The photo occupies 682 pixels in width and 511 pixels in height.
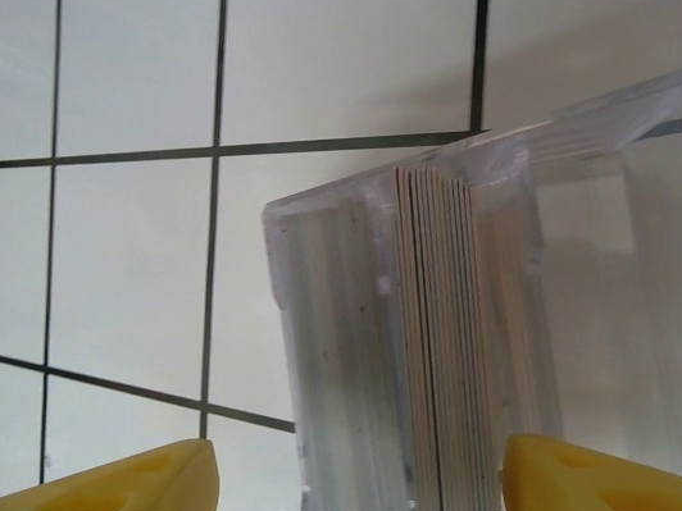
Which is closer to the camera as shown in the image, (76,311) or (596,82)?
(596,82)

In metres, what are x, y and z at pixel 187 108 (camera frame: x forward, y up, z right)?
(0.205, 0.059, -0.061)

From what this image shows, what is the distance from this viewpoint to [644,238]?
0.132 m

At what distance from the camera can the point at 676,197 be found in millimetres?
129

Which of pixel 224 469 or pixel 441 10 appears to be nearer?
pixel 441 10

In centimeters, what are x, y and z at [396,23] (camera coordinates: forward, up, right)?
(16.6, 7.5, 1.8)

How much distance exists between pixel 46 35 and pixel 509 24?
21.7 cm

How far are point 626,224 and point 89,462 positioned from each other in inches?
9.30

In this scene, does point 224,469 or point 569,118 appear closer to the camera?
point 569,118

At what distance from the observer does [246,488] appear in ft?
0.613

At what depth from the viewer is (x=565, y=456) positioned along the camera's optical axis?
7.8cm

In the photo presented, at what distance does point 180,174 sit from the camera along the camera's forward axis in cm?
20.6

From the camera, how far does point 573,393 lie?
0.453 feet

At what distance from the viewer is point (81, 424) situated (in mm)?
230

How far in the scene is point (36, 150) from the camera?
0.816ft

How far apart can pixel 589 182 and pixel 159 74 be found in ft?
0.558

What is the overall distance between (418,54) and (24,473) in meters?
0.265

